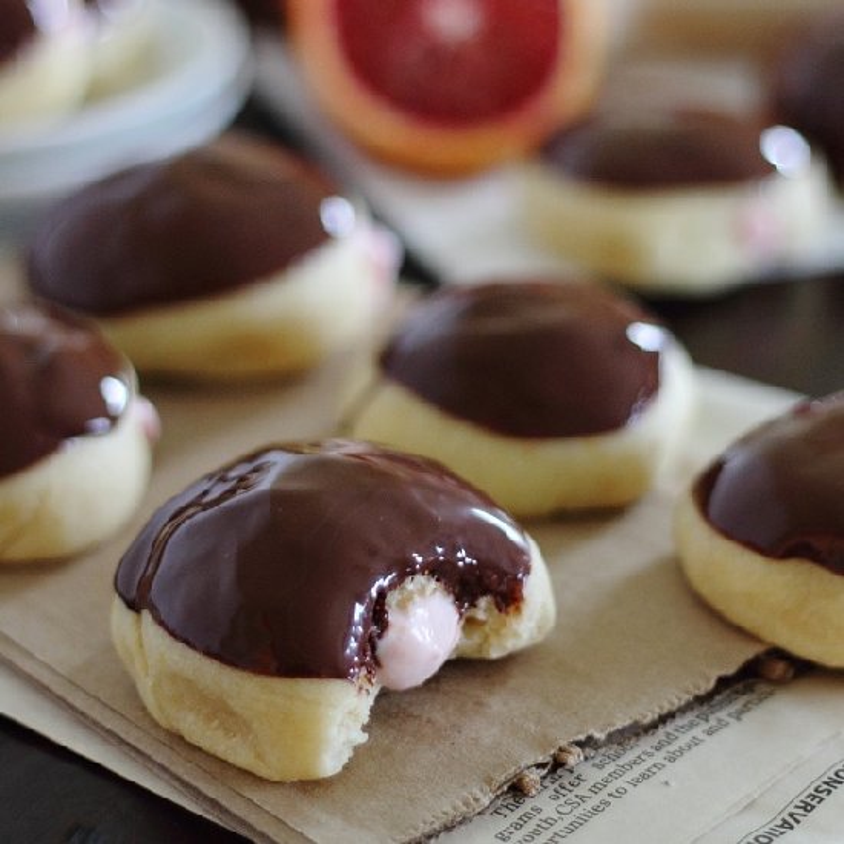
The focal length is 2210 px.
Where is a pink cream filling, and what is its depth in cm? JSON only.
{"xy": [418, 642], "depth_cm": 37.1}
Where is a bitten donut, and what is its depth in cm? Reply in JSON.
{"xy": [315, 597], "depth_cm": 36.1}
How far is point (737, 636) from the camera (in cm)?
40.0
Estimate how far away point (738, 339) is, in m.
0.541
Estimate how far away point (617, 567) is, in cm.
42.4
